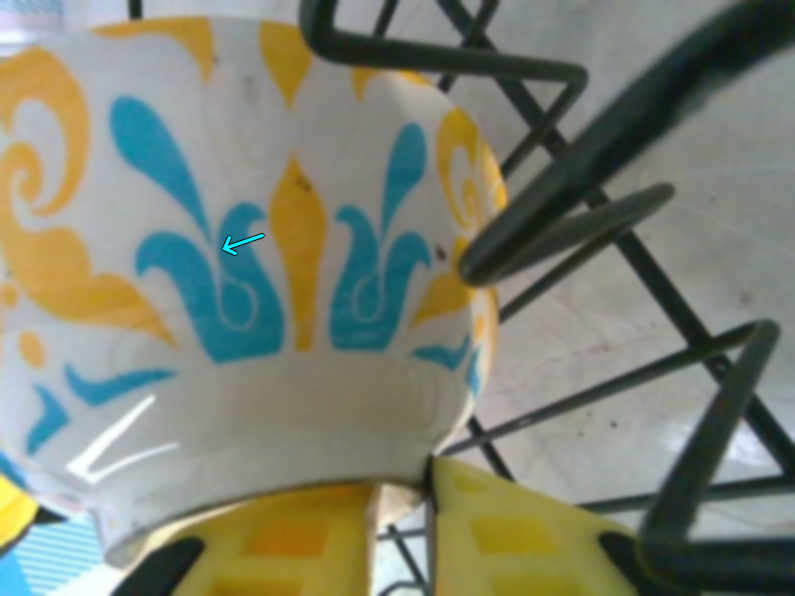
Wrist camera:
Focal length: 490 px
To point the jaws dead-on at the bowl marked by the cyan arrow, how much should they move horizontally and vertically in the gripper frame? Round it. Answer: 2 cm to the left and 5 cm up, roughly.
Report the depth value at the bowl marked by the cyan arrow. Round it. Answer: Estimated at 7 cm.
